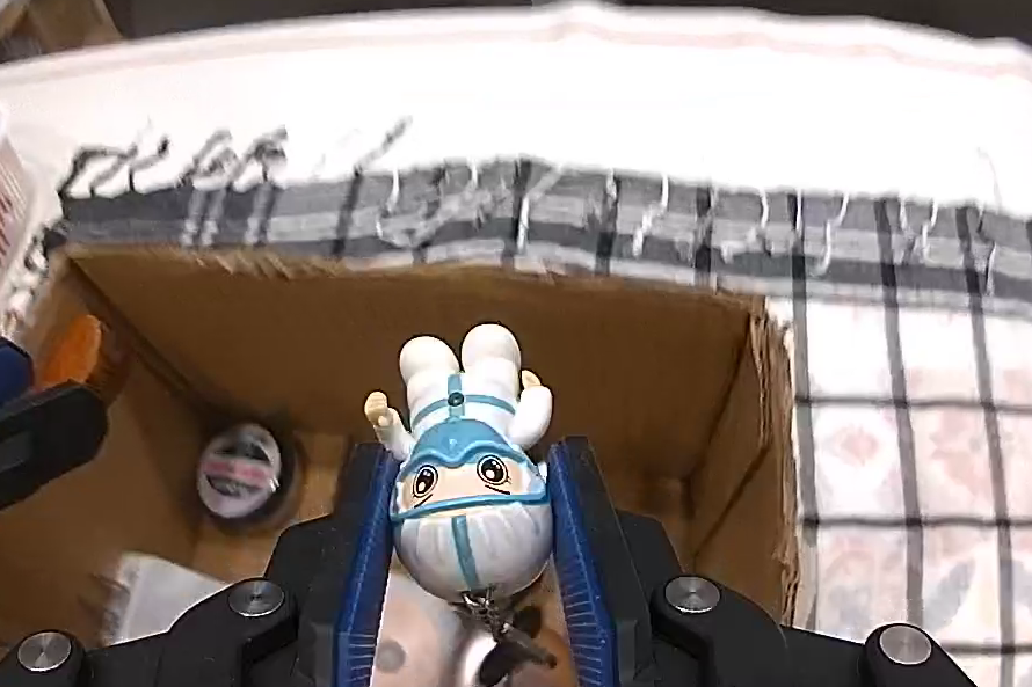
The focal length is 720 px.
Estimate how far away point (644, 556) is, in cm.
8.8
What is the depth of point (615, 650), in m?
0.07
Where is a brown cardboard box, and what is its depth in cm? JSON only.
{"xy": [673, 377], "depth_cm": 21.1}
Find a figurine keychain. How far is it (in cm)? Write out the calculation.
Location: (472, 523)
Edge pixels: (394, 496), (546, 494)
Apparent span = √((546 − 394)² + (496 − 494)²) = 152 px
True span ≈ 2.3 cm
Distance = focal length × true span ÷ apparent span = 720 × 2.3 ÷ 152 = 10.9 cm
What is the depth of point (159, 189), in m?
0.47
